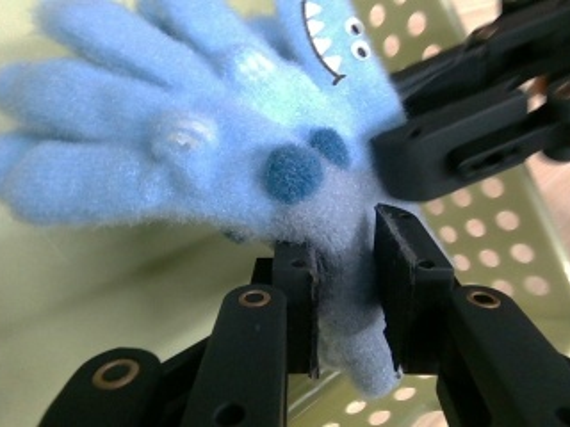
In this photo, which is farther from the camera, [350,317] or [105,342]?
[105,342]

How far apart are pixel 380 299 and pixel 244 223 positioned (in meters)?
0.037

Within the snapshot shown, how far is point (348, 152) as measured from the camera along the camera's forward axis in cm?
10.8

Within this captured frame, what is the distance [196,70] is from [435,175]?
6.6 cm

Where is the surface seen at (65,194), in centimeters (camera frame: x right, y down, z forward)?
(-4.0, -0.3, 7.4)

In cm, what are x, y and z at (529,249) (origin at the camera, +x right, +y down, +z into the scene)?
(10.2, 1.5, 15.3)

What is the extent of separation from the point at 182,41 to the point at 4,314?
118 mm

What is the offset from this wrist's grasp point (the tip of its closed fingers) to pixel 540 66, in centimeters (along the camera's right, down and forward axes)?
(6.3, -5.4, 0.3)

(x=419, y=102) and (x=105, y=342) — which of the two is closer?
(x=419, y=102)

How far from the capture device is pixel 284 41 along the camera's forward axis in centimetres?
10.1

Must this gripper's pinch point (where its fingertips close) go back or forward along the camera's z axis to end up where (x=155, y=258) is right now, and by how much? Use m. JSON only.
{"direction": "forward", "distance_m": 0.053}

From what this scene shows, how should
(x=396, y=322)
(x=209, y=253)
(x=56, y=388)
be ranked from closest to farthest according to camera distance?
(x=396, y=322) → (x=56, y=388) → (x=209, y=253)

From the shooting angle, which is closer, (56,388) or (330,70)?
(330,70)

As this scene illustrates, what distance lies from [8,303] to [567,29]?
0.685 ft

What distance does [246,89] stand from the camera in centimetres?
8.7

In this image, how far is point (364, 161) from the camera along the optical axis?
109mm

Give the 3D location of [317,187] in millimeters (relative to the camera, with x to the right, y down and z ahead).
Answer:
(7, -6, 86)

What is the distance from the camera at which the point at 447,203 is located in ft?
0.579

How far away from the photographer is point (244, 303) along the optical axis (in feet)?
0.219

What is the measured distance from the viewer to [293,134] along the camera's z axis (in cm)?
9.3

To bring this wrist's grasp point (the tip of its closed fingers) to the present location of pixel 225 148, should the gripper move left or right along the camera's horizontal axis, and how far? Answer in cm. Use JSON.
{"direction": "left", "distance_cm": 3.0}

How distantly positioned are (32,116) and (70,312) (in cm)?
9.6

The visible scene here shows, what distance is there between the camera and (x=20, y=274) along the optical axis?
5.76 inches

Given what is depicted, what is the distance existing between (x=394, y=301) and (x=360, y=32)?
76mm

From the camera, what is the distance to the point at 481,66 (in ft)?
0.376

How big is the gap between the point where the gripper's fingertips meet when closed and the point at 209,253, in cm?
8.1

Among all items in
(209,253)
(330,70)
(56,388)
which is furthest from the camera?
(209,253)
